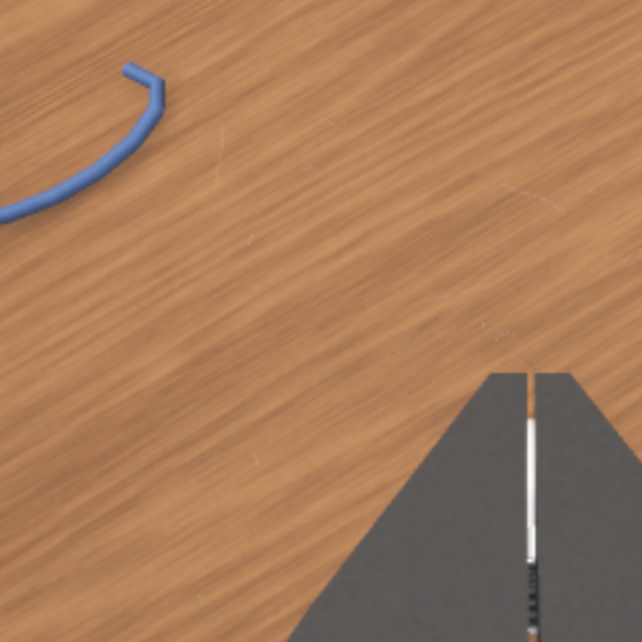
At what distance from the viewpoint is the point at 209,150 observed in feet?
1.056

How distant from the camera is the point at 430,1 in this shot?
12.24 inches

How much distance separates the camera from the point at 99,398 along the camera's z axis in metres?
0.314

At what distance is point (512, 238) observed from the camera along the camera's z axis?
0.939ft

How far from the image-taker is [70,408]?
316mm

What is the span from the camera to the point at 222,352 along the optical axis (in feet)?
1.002

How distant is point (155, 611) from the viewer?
294mm
